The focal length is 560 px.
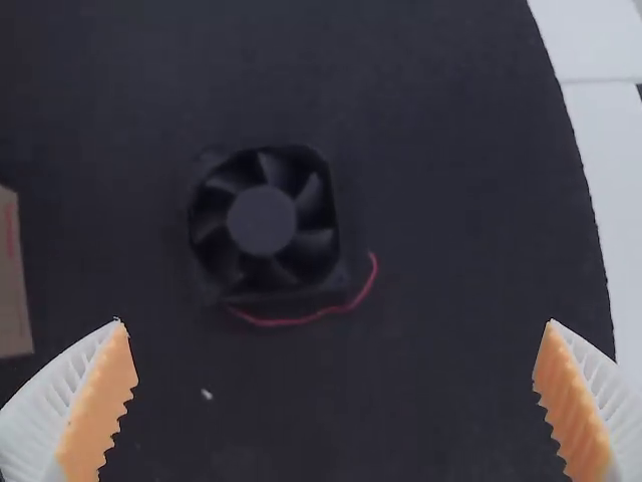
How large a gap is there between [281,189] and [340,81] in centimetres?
9.6

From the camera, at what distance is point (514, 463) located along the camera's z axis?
13.11 inches

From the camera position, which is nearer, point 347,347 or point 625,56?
point 347,347

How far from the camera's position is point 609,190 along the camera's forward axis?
37.5 centimetres

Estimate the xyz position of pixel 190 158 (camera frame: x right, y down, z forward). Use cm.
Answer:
(-9.5, -6.5, 36.6)

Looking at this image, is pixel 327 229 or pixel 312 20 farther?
pixel 312 20

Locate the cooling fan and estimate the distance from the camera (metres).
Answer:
[266,226], 0.329 metres

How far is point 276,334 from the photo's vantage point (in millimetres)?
348

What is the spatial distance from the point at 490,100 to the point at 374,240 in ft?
0.438

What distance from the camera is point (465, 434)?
337mm

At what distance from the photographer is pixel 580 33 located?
0.399 metres

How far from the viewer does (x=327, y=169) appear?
0.332 m

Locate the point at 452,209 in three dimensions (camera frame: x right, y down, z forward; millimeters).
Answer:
(82, -29, 357)

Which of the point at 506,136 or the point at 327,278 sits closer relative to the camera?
the point at 327,278

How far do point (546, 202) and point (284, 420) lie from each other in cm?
23.0

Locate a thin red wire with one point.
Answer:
(289,321)

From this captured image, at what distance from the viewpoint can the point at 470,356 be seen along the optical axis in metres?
0.343

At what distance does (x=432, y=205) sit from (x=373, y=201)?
0.039 meters

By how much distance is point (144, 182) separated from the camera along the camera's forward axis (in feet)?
1.197
